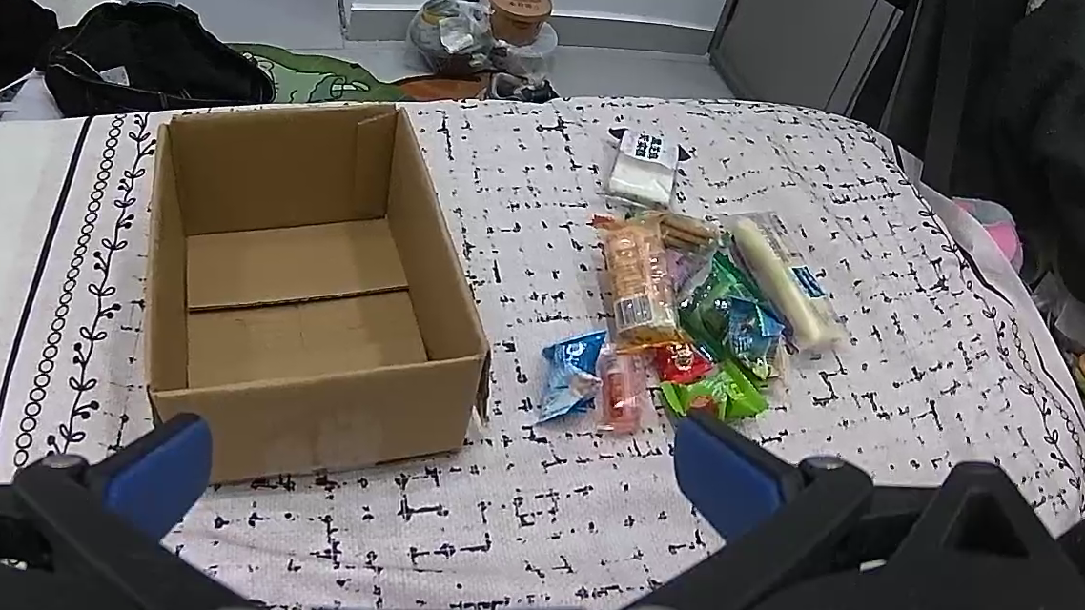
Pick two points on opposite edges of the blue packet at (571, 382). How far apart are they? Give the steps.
Real size ~ 4.6 cm
Edges: (569, 414), (575, 337)
Size in the image = sqrt((575 - 569)**2 + (414 - 337)**2) = 77 px
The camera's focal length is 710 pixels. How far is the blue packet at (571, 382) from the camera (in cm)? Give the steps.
Distance from the camera = focal length * real size / size in the image = 710 * 4.6 / 77 = 42.4 cm
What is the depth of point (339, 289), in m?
0.458
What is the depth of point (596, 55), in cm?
164.3
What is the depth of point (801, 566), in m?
0.067
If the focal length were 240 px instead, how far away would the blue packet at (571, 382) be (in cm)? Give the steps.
Distance from the camera = focal length * real size / size in the image = 240 * 4.6 / 77 = 14.3 cm
